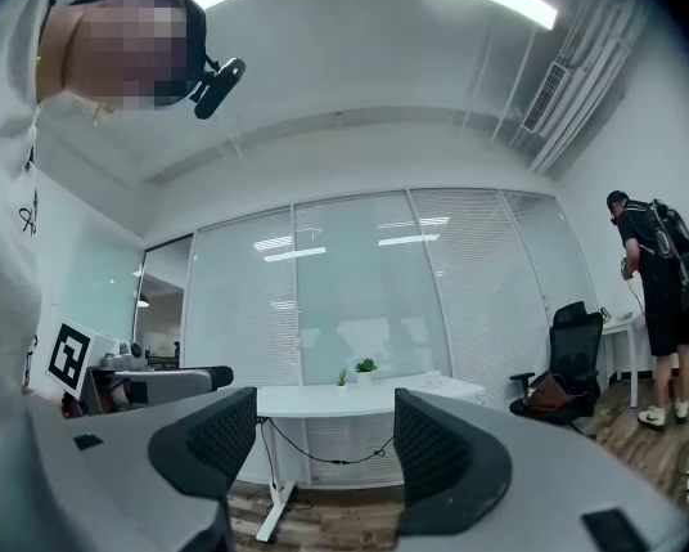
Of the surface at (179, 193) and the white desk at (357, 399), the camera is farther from the surface at (179, 193).
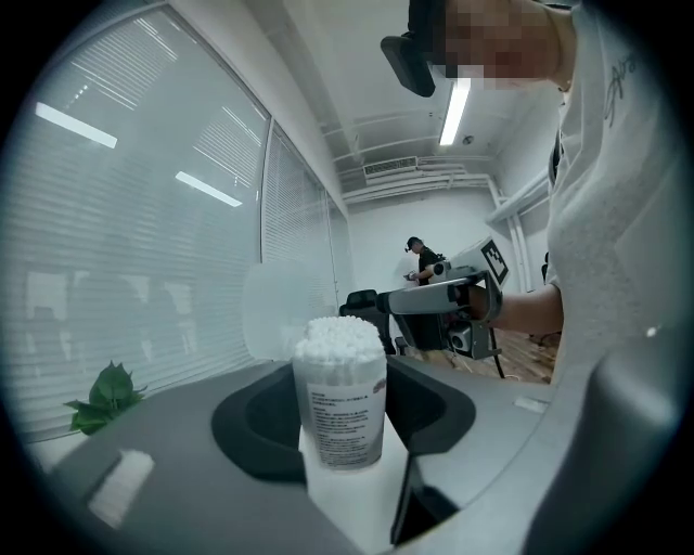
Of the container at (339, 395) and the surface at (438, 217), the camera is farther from the surface at (438, 217).
